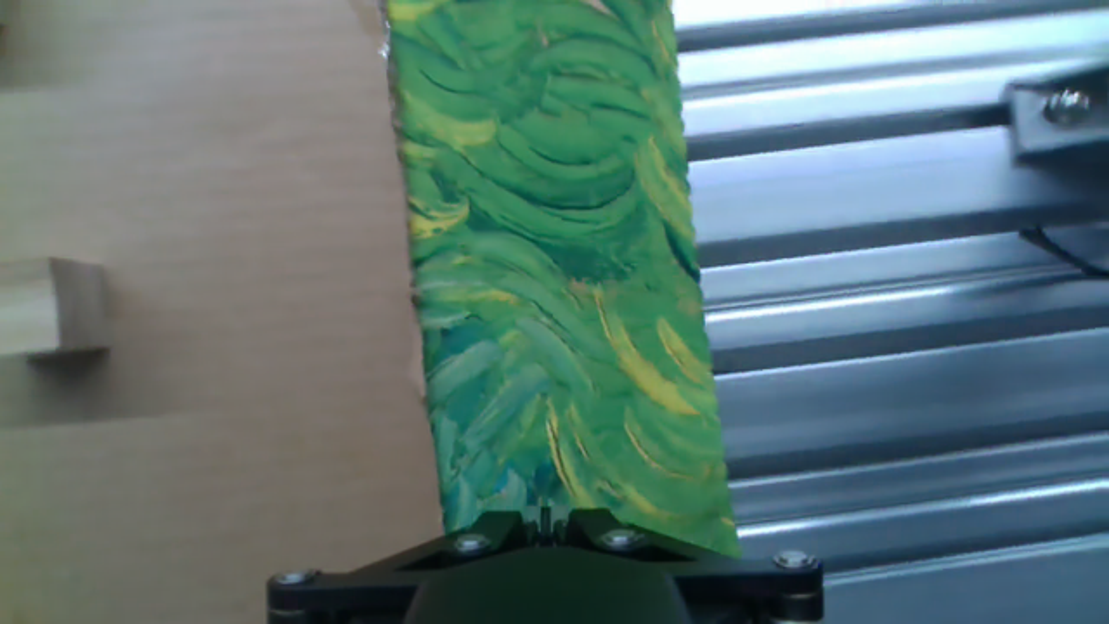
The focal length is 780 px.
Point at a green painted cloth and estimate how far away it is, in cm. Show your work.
Position in the image: (546, 260)
Endpoints: (412, 296), (696, 261)
Apparent size = √((696 - 412)² + (296 - 261)²) = 286 px
Physical size ≈ 10.4 cm
Distance = focal length × physical size / apparent size = 780 × 10.4 / 286 = 28.4 cm
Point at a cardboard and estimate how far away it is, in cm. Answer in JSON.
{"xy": [207, 174], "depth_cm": 27.3}
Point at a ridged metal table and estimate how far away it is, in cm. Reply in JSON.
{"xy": [901, 347], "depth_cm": 29.1}
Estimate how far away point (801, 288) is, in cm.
28.9
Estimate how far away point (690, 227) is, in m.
0.287
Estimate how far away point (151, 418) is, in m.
0.271
